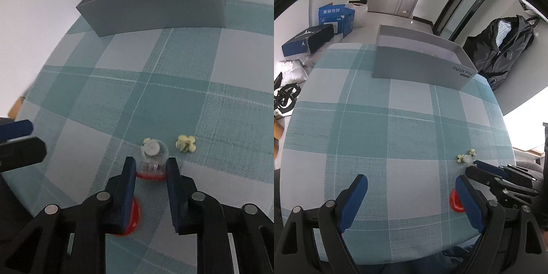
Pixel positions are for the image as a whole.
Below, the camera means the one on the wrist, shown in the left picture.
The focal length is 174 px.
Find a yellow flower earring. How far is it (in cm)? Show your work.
Position in the image: (186, 142)
Edge pixels: (175, 143), (195, 143)
Apparent span = 195 - 175 = 20 px
Real span ~ 1.5 cm
Depth = focal length * real span / apparent span = 174 * 1.5 / 20 = 13.1 cm
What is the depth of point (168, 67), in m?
0.165
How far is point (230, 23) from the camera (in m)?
0.162
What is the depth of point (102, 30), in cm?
21.8
